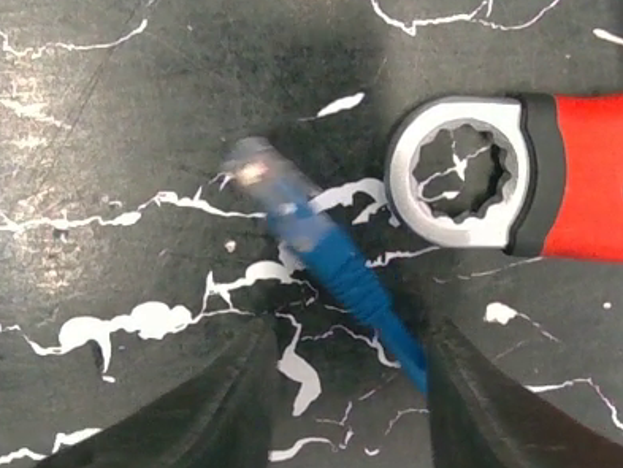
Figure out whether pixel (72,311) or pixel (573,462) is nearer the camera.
Pixel (573,462)
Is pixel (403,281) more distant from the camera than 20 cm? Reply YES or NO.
NO
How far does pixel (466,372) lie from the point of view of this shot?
Approx. 10.3 cm
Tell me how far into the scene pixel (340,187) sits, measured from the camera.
Approx. 14.7 cm
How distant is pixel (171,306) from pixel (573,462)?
Approx. 10.2 cm
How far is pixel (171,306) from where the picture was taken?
Approx. 15.2 cm
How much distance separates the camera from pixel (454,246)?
Approx. 14.2 cm
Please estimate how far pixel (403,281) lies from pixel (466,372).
Approx. 5.1 cm
